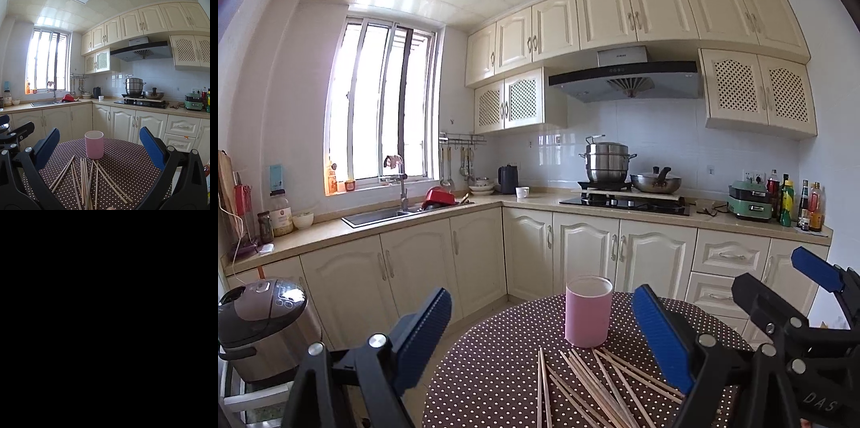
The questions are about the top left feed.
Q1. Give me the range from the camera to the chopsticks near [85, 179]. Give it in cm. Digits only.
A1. 26.9

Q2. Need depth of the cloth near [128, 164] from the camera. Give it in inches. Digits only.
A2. 13.9

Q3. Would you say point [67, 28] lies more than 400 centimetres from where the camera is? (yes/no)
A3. no

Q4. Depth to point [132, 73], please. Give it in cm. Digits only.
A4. 178.7

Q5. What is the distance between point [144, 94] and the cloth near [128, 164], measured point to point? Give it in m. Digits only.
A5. 1.130

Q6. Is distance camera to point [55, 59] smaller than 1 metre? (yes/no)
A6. no

